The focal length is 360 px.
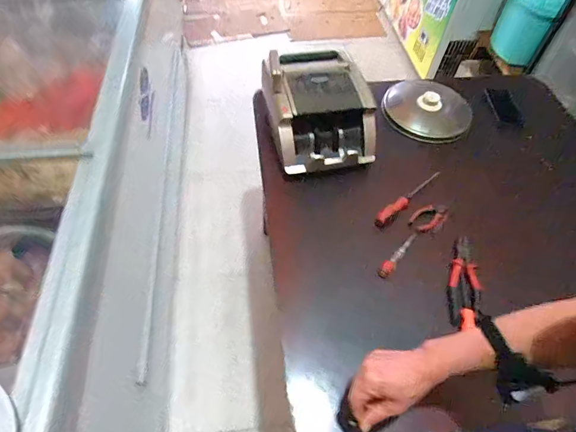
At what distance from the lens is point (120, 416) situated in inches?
46.63

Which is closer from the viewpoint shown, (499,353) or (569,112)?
(499,353)

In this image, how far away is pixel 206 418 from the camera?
122.1 cm

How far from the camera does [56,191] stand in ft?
3.274

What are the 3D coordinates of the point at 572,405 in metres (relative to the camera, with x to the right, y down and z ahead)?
(0.360, 0.240, 0.459)

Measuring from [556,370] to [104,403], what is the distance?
1.247 metres

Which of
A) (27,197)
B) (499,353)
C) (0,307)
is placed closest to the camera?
(499,353)

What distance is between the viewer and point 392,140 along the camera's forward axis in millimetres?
927

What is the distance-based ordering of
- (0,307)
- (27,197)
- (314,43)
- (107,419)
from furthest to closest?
(314,43)
(107,419)
(27,197)
(0,307)

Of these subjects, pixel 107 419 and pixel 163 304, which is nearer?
pixel 107 419

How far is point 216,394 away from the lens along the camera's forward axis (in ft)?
4.150

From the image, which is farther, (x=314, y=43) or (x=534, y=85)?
(x=314, y=43)

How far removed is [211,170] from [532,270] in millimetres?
1484

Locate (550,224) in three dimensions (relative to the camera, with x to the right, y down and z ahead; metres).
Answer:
(1.068, 0.033, 1.479)

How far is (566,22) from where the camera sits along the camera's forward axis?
115.3cm

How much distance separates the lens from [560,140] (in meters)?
1.314

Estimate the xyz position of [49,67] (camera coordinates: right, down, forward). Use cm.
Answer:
(-82.2, -51.3, 125.2)

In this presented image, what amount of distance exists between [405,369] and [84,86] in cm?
132.0

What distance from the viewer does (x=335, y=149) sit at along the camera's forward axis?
0.885 meters

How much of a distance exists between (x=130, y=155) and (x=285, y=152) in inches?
27.95

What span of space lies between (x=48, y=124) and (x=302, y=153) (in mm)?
947

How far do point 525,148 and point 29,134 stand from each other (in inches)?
65.44

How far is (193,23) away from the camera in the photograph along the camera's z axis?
7.017 ft
